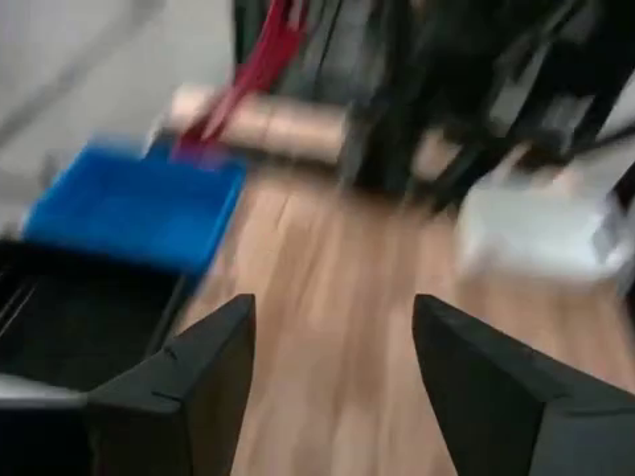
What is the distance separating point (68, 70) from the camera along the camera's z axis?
2.31 m

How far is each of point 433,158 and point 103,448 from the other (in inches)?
28.25

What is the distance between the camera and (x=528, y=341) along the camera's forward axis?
55.3cm

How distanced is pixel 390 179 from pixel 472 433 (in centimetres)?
62.5

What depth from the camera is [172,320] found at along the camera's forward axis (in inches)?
12.25

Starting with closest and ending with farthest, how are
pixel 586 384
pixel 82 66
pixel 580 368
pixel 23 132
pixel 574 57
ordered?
pixel 586 384
pixel 574 57
pixel 580 368
pixel 23 132
pixel 82 66

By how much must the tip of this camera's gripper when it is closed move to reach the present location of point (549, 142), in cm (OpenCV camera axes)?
(17.6, -9.5, 23.2)

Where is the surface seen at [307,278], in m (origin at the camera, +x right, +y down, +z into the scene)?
(-0.014, 0.055, 0.583)

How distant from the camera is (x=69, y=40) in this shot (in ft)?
8.28

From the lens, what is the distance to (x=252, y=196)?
672 millimetres

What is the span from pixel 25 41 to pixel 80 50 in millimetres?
341

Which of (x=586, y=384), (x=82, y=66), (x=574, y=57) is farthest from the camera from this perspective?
(x=82, y=66)

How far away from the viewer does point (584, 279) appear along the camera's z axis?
0.58 meters

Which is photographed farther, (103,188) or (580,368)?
(580,368)

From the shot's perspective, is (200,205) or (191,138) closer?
(200,205)

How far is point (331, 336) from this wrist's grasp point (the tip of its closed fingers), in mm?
434

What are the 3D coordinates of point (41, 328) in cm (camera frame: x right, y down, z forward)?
(-21.4, 7.0, 32.1)

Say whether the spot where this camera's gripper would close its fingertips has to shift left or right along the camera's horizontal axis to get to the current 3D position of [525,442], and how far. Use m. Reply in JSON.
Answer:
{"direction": "right", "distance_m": 0.025}

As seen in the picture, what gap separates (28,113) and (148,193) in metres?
2.15

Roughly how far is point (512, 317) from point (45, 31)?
309.9 cm

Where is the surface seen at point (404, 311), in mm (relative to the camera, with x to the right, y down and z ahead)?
(113, 96, 564)

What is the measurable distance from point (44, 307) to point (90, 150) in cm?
14.4

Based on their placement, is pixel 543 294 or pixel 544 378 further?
pixel 543 294

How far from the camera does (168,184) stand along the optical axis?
0.41 metres

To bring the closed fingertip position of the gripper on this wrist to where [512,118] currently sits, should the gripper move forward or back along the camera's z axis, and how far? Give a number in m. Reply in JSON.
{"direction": "forward", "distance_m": 0.234}

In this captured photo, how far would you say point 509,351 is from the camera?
0.248 ft

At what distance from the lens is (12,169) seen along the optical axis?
5.868 ft
